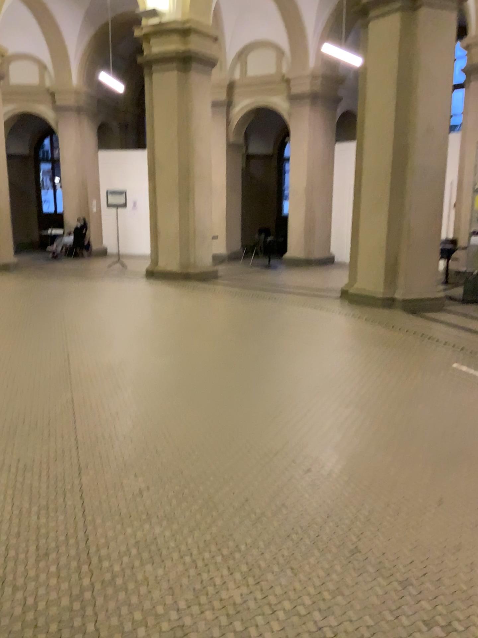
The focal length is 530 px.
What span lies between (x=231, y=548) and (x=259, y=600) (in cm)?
30

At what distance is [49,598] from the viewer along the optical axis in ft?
6.22

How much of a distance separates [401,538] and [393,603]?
1.33ft

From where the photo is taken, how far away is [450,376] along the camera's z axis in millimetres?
4434

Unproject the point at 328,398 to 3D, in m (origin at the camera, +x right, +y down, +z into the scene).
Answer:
(0.67, 0.64, 3.91)

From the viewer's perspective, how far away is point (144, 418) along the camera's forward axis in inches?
138

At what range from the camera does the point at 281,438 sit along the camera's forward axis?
3.23m

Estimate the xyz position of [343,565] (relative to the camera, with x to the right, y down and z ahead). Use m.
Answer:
(0.41, 0.99, 2.08)

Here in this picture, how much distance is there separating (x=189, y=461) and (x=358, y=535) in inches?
40.7

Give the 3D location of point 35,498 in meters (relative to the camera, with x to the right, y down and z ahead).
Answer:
(-0.98, 0.90, 2.55)

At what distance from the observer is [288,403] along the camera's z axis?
3.80 metres

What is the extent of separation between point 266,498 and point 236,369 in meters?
2.07

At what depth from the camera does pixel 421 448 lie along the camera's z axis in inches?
122

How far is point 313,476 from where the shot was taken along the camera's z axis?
2.78m

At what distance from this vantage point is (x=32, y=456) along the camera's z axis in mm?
2986

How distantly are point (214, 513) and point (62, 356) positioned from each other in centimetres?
289

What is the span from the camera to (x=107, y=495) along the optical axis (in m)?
2.57
